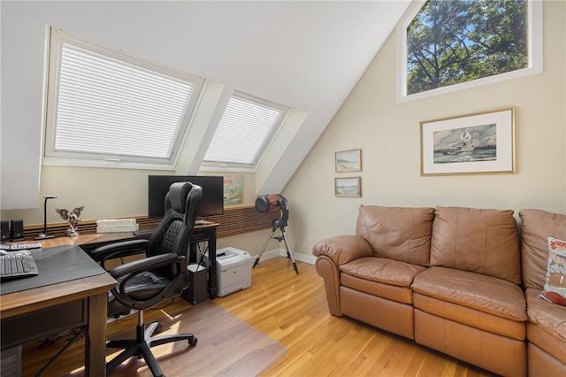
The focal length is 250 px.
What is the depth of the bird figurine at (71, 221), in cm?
219.5
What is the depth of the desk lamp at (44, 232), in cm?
210.2
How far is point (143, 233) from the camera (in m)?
2.354
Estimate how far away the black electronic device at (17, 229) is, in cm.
197.8
